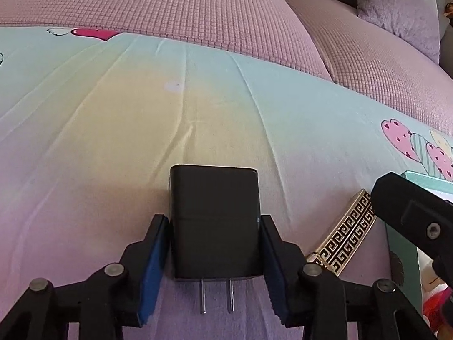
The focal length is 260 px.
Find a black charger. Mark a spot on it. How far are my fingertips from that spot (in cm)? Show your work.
Where the fingertips would meet: pixel (209, 223), depth ≈ 13.1 cm
Black charger: pixel (214, 215), depth ≈ 10.2 cm
Forward = object depth - fingertip depth = 10.2 - 13.1 = -2.9 cm
Right of the fingertips ≈ 0.2 cm
Down from the fingertips ≈ -1.1 cm
Straight-line distance = √(forward² + right² + down²) = √((-2.9)² + 0.2² + (-1.1)²) = 3.1 cm
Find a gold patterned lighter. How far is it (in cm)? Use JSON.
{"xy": [341, 243], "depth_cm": 12.2}
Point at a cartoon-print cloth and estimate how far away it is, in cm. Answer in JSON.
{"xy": [28, 149], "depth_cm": 12.6}
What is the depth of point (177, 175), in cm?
10.9
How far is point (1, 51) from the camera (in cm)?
17.1
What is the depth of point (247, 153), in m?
0.16
